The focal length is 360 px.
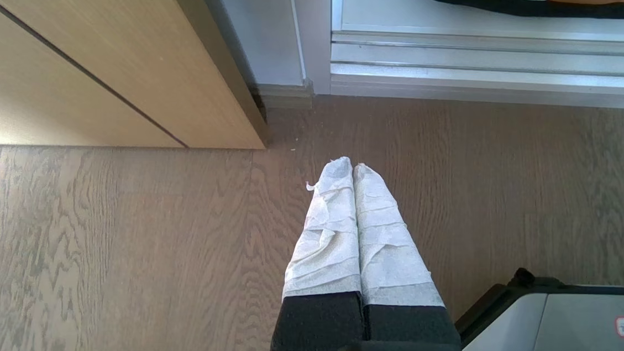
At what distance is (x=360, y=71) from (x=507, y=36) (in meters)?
0.294

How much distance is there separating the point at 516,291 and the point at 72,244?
77.6cm

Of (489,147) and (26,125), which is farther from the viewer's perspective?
(489,147)

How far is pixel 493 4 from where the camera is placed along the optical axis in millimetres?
624

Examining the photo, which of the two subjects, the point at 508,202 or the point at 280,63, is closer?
the point at 280,63

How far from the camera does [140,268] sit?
0.693 metres

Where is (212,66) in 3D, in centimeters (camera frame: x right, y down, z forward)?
(-11.1, -12.1, 40.7)

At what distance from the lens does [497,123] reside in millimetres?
739

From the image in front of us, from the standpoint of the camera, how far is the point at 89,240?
0.707 meters

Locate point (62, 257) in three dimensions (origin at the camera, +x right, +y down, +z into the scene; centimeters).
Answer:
(-49.1, 16.2, 70.1)

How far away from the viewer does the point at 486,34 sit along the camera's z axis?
2.309ft

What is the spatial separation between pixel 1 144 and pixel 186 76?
23.35 inches

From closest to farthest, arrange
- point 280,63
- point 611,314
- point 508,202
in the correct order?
1. point 611,314
2. point 280,63
3. point 508,202

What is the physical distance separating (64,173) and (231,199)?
0.350 metres

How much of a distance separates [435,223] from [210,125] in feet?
1.499

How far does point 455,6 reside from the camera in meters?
0.677

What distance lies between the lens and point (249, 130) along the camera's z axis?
2.027ft

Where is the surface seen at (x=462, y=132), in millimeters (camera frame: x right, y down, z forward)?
(308, -87, 736)

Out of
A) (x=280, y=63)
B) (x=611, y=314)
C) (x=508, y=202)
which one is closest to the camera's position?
(x=611, y=314)

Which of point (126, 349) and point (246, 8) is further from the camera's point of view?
point (126, 349)

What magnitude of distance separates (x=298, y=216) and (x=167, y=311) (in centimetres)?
30.6

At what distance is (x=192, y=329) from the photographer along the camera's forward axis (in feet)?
2.183

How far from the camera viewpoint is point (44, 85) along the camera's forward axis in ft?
1.533
